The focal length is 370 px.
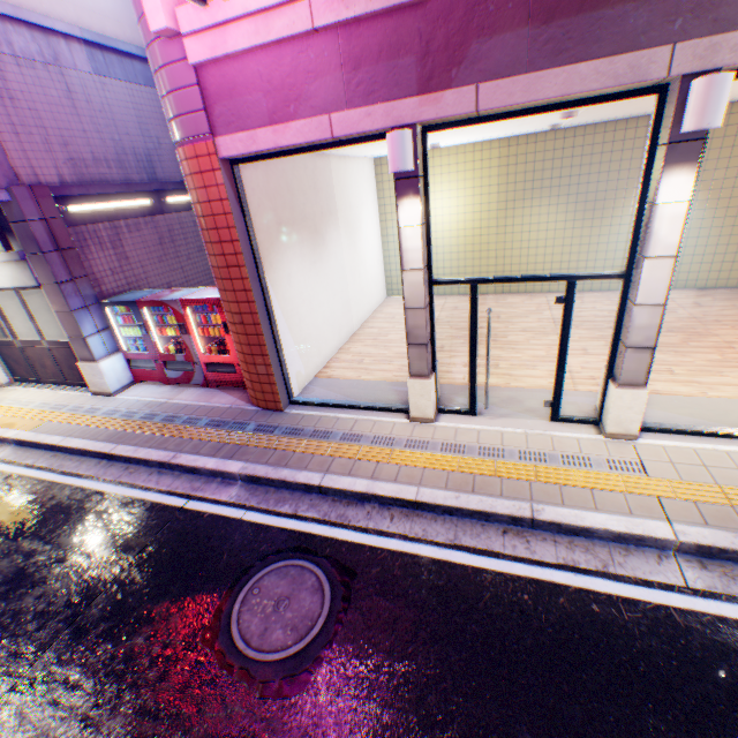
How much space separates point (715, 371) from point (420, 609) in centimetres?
678

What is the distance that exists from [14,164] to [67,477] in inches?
229

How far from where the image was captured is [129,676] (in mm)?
3490

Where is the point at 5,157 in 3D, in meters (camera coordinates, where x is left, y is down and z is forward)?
(6.61, -3.84, 6.70)

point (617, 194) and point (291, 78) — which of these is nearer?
point (291, 78)

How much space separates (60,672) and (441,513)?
423 cm

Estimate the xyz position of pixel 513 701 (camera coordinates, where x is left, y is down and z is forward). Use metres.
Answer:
(-1.18, 2.70, 3.00)

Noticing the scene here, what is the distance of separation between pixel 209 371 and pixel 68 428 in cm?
288

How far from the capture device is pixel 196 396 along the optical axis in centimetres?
809

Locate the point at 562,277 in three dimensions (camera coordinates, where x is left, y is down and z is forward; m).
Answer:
(-2.55, -1.21, 4.86)

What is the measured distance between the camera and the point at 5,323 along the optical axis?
895cm

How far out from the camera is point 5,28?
21.6 feet

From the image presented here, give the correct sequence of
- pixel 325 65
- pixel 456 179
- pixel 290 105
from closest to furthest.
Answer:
1. pixel 325 65
2. pixel 290 105
3. pixel 456 179

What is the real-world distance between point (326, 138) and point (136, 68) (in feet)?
26.0

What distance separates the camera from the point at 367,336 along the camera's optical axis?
1017 centimetres

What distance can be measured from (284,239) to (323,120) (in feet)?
8.48

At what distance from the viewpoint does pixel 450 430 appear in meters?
5.94

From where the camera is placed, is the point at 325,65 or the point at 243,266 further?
the point at 243,266

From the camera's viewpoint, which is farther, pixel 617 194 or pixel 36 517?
pixel 617 194

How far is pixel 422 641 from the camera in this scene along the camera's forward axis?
346 cm

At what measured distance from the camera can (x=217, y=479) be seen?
230 inches

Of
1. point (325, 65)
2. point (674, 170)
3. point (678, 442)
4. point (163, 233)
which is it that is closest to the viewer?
point (674, 170)

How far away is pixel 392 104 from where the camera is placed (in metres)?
4.31
